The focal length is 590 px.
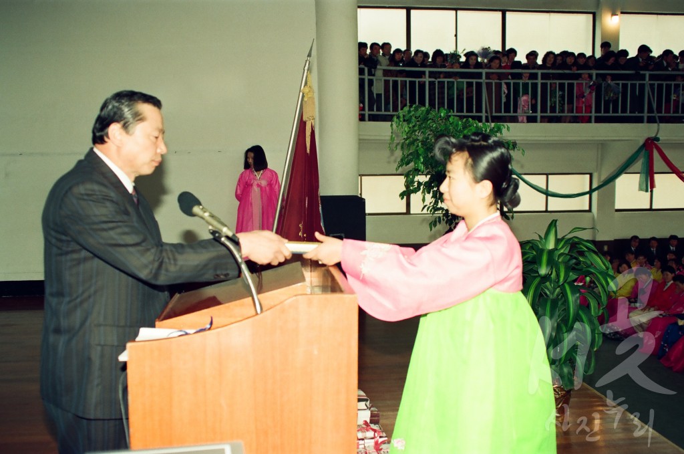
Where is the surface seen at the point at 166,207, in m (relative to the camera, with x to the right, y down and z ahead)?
(-1.65, -0.18, 5.52)

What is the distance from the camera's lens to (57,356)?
130 centimetres

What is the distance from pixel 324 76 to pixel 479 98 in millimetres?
3327

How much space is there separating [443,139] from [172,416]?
3.11 feet

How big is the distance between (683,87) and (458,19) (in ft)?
11.1

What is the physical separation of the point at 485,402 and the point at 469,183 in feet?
1.74

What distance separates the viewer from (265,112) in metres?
5.62

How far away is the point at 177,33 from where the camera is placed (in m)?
5.48

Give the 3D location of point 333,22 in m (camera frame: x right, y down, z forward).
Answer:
(-0.07, -1.84, 5.28)

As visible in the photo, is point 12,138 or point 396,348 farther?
point 12,138

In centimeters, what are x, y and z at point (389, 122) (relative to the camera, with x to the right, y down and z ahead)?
(60, -135, 754)

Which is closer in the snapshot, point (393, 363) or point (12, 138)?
point (393, 363)

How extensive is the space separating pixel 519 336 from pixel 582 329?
174cm

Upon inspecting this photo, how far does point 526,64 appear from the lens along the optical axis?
8.14 meters

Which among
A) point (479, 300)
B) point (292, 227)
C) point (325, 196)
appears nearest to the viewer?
point (479, 300)

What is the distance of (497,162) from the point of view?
1.46 m

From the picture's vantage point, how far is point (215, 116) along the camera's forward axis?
5617 mm

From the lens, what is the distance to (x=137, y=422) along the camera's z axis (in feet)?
3.65

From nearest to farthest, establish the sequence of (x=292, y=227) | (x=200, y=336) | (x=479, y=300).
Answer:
(x=200, y=336) < (x=479, y=300) < (x=292, y=227)

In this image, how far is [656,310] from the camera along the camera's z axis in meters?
5.20

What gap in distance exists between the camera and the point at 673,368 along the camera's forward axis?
4.23m

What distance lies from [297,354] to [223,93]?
481 cm

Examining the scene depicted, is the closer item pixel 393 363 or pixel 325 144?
pixel 393 363
